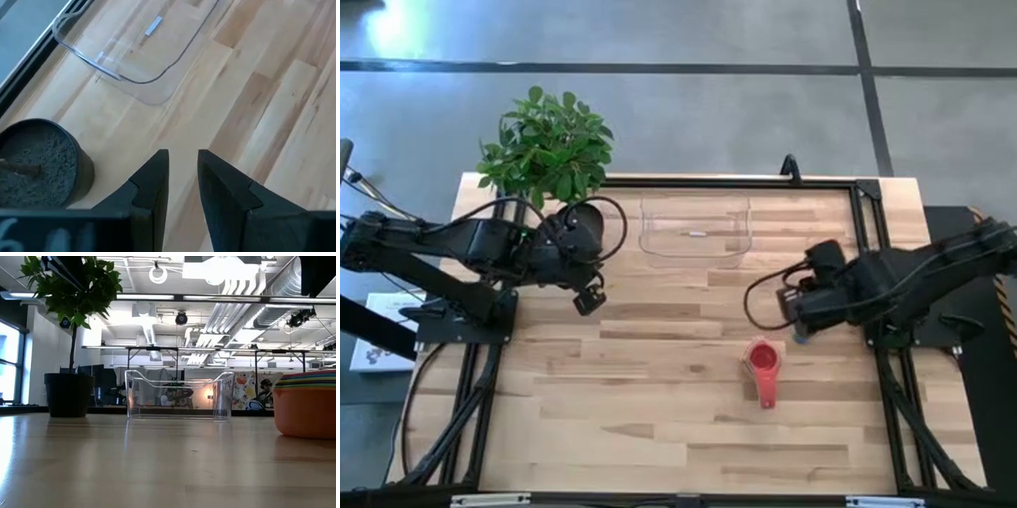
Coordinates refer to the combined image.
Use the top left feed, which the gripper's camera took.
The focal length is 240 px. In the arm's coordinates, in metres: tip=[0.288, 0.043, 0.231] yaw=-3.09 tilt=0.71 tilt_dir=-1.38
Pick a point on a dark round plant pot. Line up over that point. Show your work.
Dark round plant pot: at (27, 166)
Going straight down, the gripper lands at: (193, 192)
Error right in the image ≈ -0.182 m
Error up in the image ≈ 0.024 m
Image right, in the arm's axes = (cos(yaw), sin(yaw)) = (cos(-3.09), sin(-3.09)) = (-0.999, -0.052)
Image up, in the arm's axes = (-sin(yaw), cos(yaw)) = (0.052, -0.999)
Move = error right * image right + error up * image up = -0.182 * (-0.999, -0.052) + 0.024 * (0.052, -0.999) = (0.183, -0.015) m
Goal = tip + move = (0.288, 0.043) + (0.183, -0.015) = (0.471, 0.028) m
Length of the move = sqrt(0.183^2 + (-0.015)^2) = 0.184 m
Lined up already (within 0.02 m)? 0.184 >= 0.02, so no
